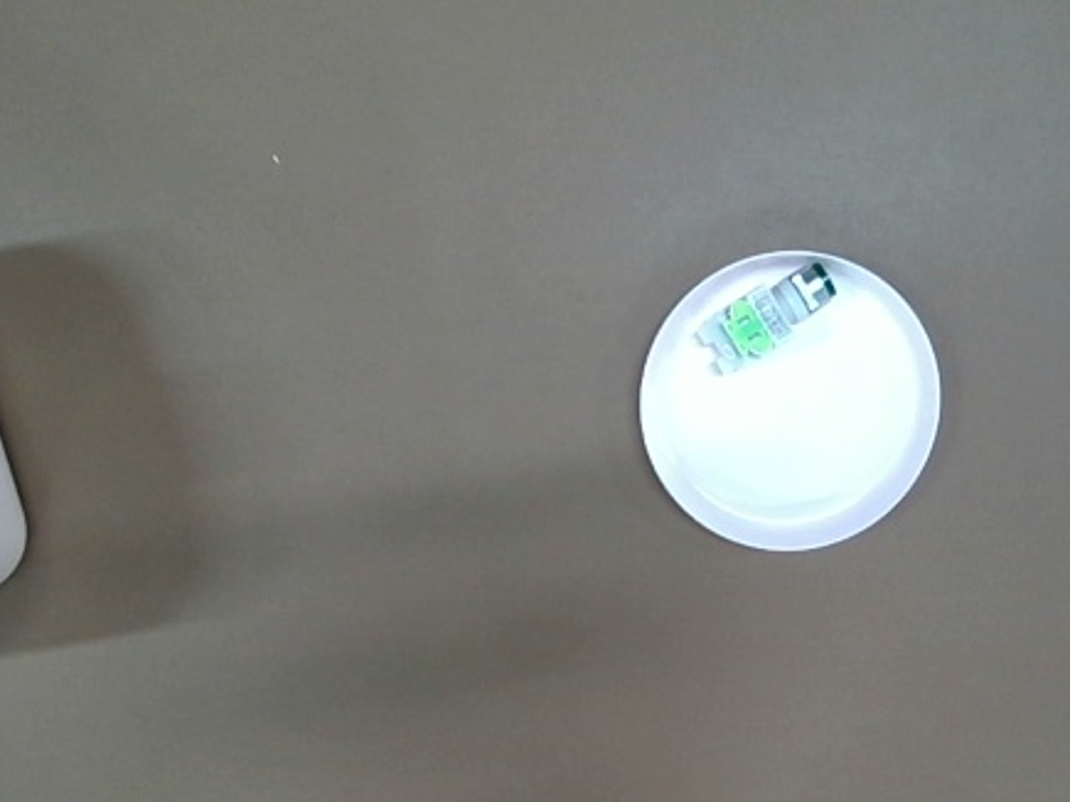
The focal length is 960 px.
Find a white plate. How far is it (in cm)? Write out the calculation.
Pixel: (788, 451)
Opposite edges: (640, 401), (938, 401)
Span in the image = 938 - 640 = 298 px
True span ≈ 18.3 cm
Distance = focal length × true span / span in the image = 960 × 18.3 / 298 = 59.0 cm
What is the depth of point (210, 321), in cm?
60.0
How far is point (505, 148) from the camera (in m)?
0.57
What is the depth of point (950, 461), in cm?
60.6
